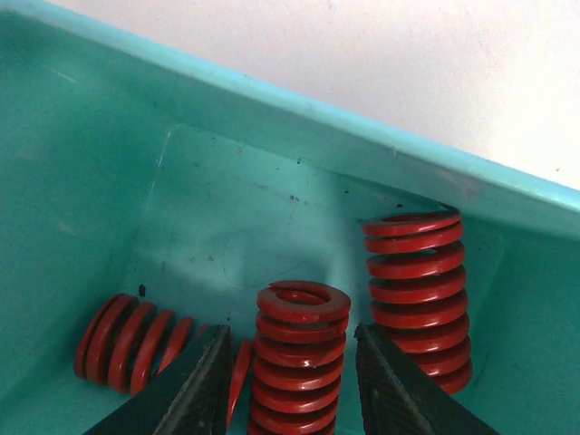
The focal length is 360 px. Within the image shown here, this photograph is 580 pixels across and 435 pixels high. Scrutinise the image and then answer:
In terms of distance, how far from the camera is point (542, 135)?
12.1cm

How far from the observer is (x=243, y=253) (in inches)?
5.07

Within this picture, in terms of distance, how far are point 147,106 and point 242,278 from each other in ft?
0.21

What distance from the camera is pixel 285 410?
0.332 feet

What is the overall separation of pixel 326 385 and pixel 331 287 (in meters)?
0.03

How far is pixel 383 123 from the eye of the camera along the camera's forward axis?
12.3 cm

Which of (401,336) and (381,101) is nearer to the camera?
(401,336)

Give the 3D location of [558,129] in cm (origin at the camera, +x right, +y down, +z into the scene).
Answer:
(9.3, -3.2, 12.1)

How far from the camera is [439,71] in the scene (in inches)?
4.73

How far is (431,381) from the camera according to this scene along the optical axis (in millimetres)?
63

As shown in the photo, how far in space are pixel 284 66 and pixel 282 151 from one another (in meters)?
0.03

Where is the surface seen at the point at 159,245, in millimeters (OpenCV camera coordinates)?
(-48, 9, 131)

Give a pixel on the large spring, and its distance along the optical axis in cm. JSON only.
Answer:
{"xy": [302, 358], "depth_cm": 10.0}

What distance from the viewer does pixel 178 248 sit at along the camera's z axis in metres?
0.13

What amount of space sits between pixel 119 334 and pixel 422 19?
14.5cm

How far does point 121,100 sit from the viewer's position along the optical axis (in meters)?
0.10

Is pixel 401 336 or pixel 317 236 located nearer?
pixel 401 336
